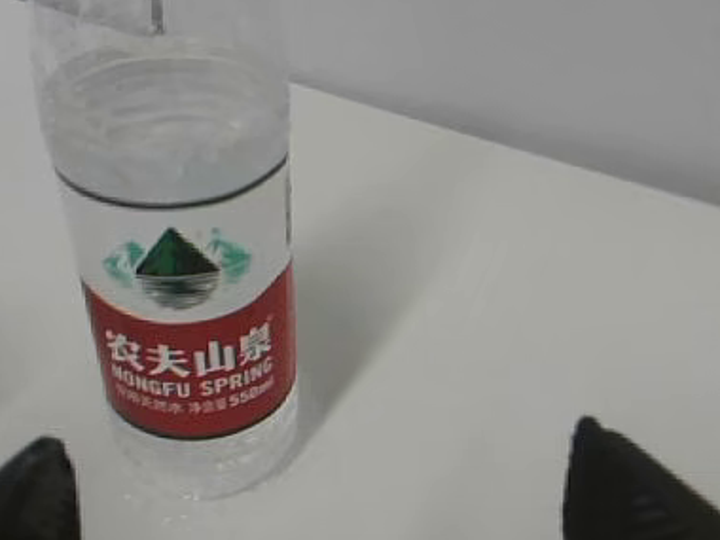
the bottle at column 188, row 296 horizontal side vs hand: left
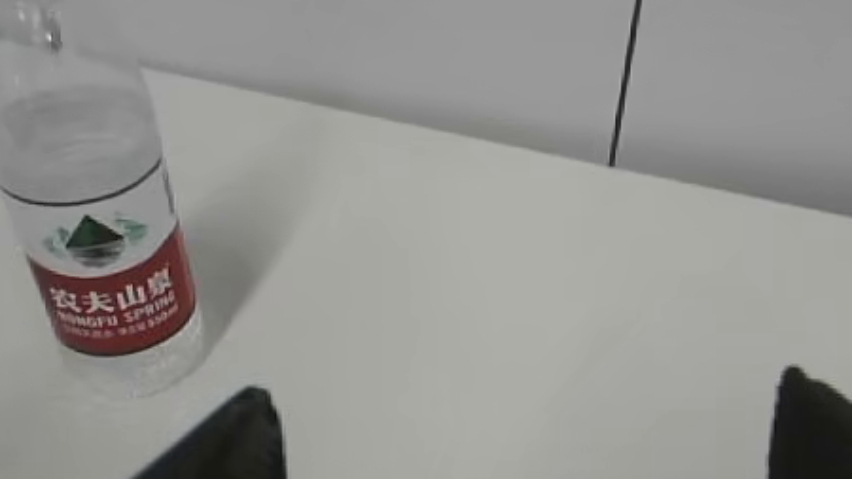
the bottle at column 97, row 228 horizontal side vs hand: left
